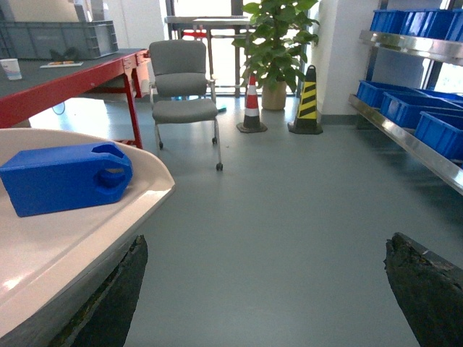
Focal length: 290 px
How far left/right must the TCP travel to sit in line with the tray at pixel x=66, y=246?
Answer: Just about 0.140 m left.
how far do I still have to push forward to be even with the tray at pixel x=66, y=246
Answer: About 0.085 m along the axis.
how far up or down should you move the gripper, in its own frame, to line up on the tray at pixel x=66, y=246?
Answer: It's 0.085 m down.
